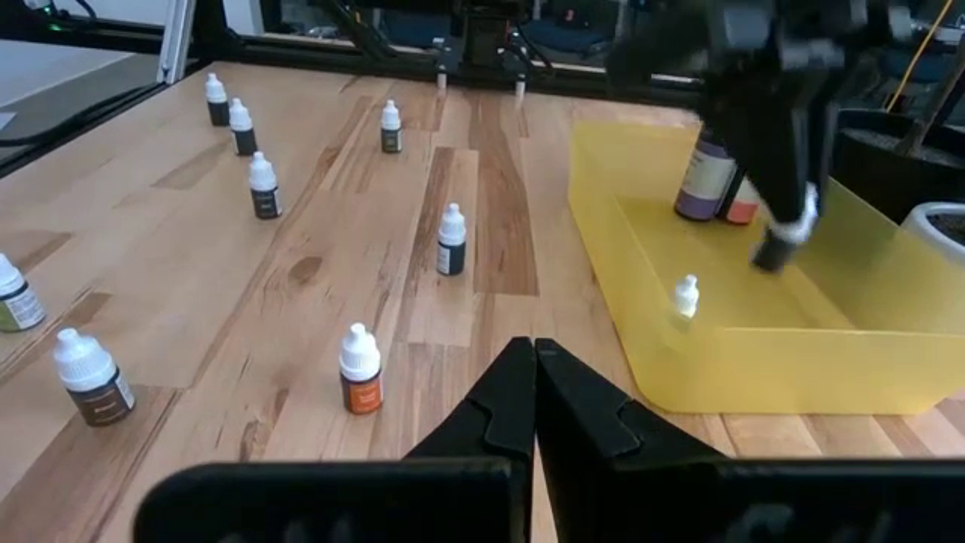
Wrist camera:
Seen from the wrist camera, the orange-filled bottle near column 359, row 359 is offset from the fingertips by 7 cm to the left.
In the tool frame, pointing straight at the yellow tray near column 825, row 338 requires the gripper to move down.
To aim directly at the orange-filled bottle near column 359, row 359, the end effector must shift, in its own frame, down.
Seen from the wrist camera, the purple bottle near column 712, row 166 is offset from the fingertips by 18 cm to the right.
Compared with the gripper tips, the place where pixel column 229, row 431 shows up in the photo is lower.
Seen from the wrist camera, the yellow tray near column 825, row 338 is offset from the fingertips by 15 cm to the right.
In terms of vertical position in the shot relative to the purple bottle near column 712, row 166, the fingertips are further down.
